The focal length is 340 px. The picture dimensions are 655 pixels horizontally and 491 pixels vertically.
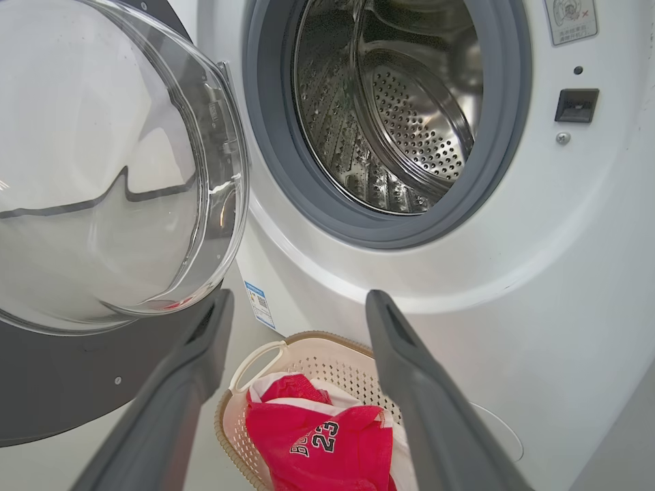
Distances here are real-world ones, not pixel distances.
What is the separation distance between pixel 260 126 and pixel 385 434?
1.435ft

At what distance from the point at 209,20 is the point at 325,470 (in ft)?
1.90

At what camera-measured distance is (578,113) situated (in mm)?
242

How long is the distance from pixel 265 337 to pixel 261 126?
1.546ft

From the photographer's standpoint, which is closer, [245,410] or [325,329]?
[245,410]

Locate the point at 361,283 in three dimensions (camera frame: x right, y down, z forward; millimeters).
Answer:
(46, 53, 478)

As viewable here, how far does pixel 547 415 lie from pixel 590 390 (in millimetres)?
63

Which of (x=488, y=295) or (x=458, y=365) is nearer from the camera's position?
(x=488, y=295)

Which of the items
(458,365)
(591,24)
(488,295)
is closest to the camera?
(591,24)

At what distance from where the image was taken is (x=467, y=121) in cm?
66.2

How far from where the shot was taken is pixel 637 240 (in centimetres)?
24.3

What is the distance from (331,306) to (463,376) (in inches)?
7.83

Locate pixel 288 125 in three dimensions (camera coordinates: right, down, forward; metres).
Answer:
(-0.058, -0.177, 0.488)

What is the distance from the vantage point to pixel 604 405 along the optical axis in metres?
0.32

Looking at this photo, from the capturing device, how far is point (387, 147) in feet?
2.42

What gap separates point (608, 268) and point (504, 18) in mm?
193

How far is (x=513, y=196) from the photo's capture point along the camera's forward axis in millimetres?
298

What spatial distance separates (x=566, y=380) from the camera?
0.33 metres

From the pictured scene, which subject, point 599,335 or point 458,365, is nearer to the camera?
point 599,335

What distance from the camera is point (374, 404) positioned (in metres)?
0.53

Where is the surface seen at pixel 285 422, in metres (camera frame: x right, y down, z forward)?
(-0.058, 0.243, 0.456)

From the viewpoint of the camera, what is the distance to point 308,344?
21.57 inches

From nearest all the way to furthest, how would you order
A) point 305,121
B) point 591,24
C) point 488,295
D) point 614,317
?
point 591,24 → point 614,317 → point 488,295 → point 305,121
